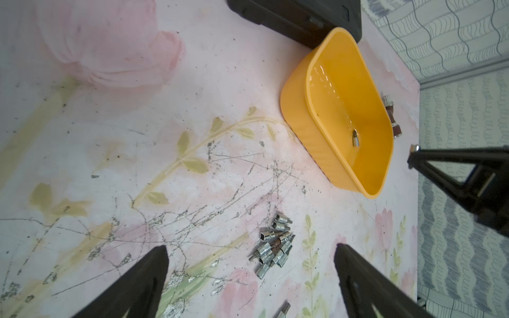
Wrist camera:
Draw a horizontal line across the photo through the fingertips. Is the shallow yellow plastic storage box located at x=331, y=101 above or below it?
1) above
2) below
1)
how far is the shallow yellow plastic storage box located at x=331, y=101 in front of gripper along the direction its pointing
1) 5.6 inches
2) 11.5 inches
2)
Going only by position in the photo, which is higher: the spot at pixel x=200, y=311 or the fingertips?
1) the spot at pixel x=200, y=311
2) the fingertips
2)
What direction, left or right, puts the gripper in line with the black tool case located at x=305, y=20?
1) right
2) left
1)
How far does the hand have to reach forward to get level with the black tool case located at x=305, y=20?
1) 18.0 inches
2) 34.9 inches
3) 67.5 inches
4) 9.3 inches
4)
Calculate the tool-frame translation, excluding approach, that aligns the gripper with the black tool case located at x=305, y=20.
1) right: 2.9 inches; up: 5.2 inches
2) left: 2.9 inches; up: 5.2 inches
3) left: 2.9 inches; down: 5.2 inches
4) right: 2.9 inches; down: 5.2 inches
1)
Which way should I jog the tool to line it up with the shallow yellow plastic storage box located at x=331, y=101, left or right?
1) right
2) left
1)
